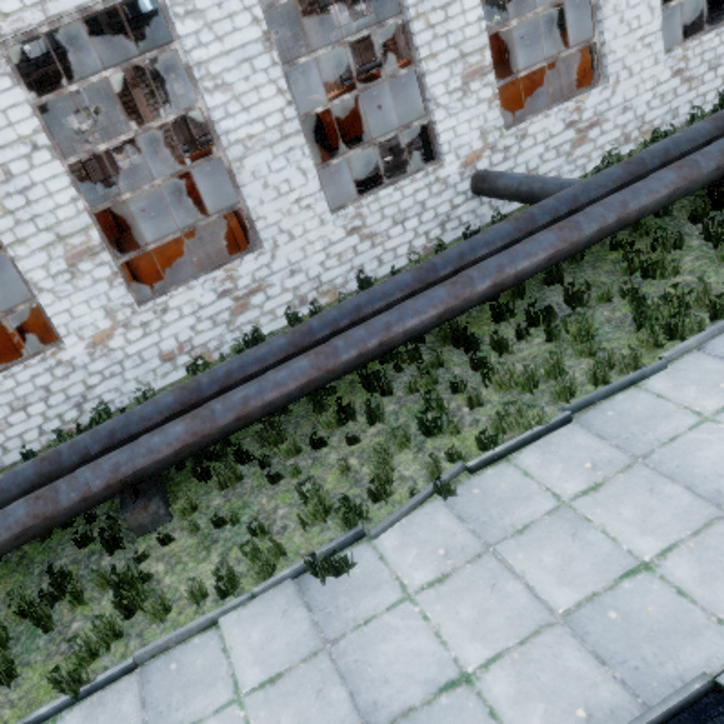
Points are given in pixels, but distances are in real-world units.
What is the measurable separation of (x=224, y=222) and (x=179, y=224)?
3.77ft

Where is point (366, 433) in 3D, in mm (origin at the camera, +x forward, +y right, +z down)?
(8789, 3, 1067)

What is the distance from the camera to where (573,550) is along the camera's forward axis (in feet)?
20.5

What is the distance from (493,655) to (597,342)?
5110mm

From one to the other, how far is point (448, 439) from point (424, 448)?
0.34 metres

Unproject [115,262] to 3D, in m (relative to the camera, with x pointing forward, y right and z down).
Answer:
(10.92, -4.92, -1.96)

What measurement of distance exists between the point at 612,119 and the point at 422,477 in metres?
11.3

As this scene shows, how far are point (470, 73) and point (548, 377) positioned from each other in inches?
297

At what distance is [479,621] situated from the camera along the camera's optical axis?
5870mm

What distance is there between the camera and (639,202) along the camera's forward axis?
32.8 ft

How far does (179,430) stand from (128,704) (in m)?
3.35

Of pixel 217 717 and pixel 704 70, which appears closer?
pixel 217 717

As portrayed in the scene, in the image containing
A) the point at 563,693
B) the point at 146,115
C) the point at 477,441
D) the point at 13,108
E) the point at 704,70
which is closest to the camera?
the point at 563,693

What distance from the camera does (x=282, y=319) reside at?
12.8m

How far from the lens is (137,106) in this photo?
2556 cm

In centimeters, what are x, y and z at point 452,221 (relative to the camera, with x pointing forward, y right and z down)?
(1382, 196, -326)

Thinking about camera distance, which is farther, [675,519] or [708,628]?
[675,519]

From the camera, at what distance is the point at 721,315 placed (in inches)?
343

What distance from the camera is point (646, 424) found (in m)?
7.47

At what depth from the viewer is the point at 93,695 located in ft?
20.3

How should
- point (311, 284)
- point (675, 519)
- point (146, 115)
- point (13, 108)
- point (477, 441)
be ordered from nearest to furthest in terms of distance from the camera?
point (675, 519), point (477, 441), point (13, 108), point (311, 284), point (146, 115)

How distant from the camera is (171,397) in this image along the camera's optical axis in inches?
348

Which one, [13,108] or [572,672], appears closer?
[572,672]
